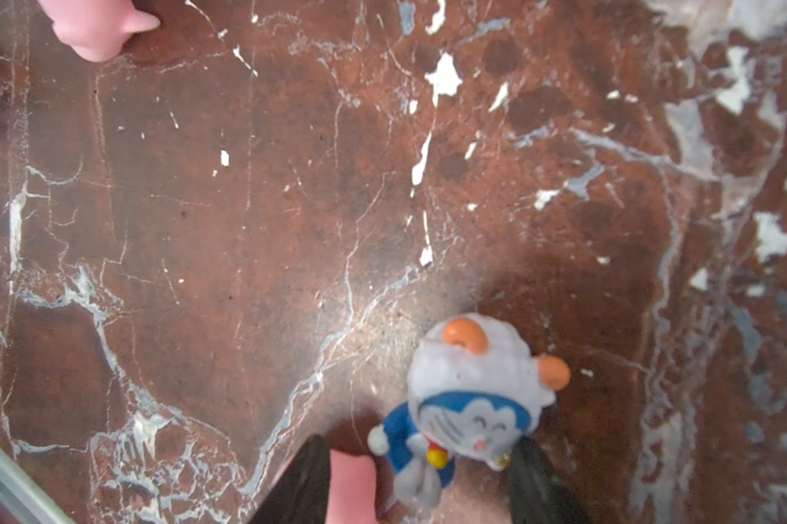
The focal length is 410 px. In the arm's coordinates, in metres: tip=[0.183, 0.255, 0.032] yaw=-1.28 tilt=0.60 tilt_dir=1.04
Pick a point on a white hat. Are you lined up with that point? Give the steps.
White hat: at (475, 368)
Spot straight below the gripper: (429, 428)
Gap right in the picture ≈ 0.016 m
Gap up in the picture ≈ 0.021 m
Picture right, in the arm's axes = (cos(yaw), sin(yaw)) = (cos(-1.28), sin(-1.28)) = (0.287, -0.958)
Picture up, in the arm's axes = (-sin(yaw), cos(yaw)) = (0.958, 0.287)
Move = gap right × picture right + gap up × picture up = 0.016 × (0.287, -0.958) + 0.021 × (0.958, 0.287) = (0.025, -0.009) m
Goal = tip + move = (0.183, 0.255) + (0.025, -0.009) = (0.208, 0.246) m
Length of the move = √(0.025² + (-0.009)²) = 0.027 m
Lined up (within 0.02 m)? 0.027 ≥ 0.02, so no
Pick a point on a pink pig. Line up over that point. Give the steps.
Pink pig: at (351, 509)
Spot straight below the gripper: (429, 428)
Gap right in the picture ≈ -0.020 m
Gap up in the picture ≈ -0.022 m
Picture right, in the arm's axes = (cos(yaw), sin(yaw)) = (cos(-1.28), sin(-1.28)) = (0.287, -0.958)
Picture up, in the arm's axes = (-sin(yaw), cos(yaw)) = (0.958, 0.287)
Move = gap right × picture right + gap up × picture up = -0.020 × (0.287, -0.958) + (-0.022) × (0.958, 0.287) = (-0.027, 0.013) m
Goal = tip + move = (0.183, 0.255) + (-0.027, 0.013) = (0.156, 0.268) m
Length of the move = √((-0.027)² + 0.013²) = 0.030 m
Lined up already (within 0.02 m)? 0.030 ≥ 0.02, so no
